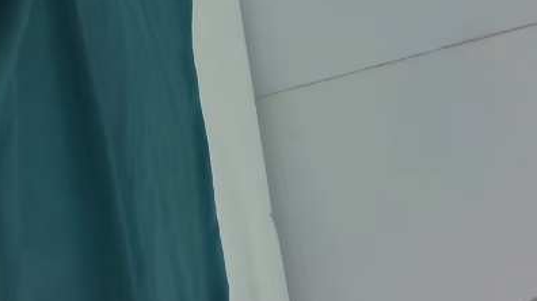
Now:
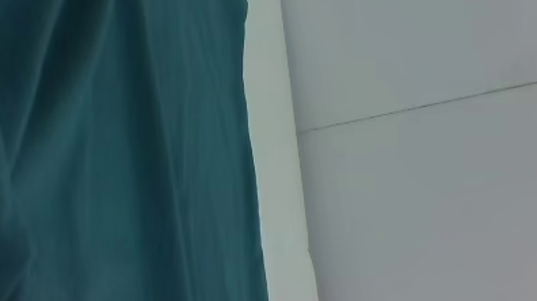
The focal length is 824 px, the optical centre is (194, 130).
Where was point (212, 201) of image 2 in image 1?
[161, 176]
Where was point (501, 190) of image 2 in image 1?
[458, 145]
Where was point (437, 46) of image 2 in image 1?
[391, 3]
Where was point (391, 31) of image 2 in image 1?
out of view
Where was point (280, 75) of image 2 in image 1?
[235, 40]
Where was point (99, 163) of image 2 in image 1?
[29, 149]
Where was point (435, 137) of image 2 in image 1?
[393, 95]
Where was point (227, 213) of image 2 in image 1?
[178, 187]
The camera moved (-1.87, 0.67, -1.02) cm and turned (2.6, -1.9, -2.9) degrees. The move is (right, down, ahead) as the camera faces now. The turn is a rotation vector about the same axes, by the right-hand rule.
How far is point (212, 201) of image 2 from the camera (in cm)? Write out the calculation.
Same point in image 1: (161, 176)
Lens distortion: small
Without the rotation = (161, 176) rotated by (-2.6, 1.9, 2.9) degrees = (185, 213)
Shift in x = 185 − 212 = -27 px
Pixels from centre = 185 − 194 = -9 px
Depth = (focal length × move right − pixels from centre × move ahead) / shift = (824 × (-1.87) − (-9) × (-1.02)) / (-27) = (-1540.88 − 9.18) / (-27) = -1550.06 / (-27) = 57.4 cm
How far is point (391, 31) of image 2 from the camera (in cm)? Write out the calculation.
Same point in image 1: out of view, so can't triangulate
Depth ≈ 112.8 cm
